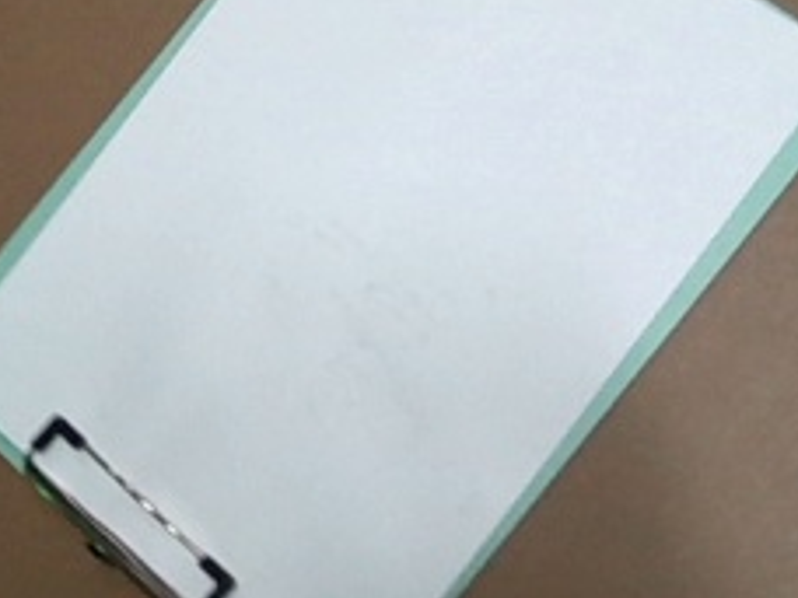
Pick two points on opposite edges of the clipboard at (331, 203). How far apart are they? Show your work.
True size ≈ 22.0 cm
Endpoints: (157, 63), (598, 419)
Size in pixels = √((598 − 157)² + (419 − 63)²) = 567 px
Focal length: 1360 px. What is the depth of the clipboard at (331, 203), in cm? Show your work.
Distance = focal length × true size ÷ size in pixels = 1360 × 22.0 ÷ 567 = 52.8 cm
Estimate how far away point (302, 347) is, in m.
0.501
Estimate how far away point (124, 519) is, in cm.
50.0
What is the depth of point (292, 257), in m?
0.509
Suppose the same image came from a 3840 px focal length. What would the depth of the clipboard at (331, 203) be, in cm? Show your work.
Distance = focal length × true size ÷ size in pixels = 3840 × 22.0 ÷ 567 = 149.0 cm
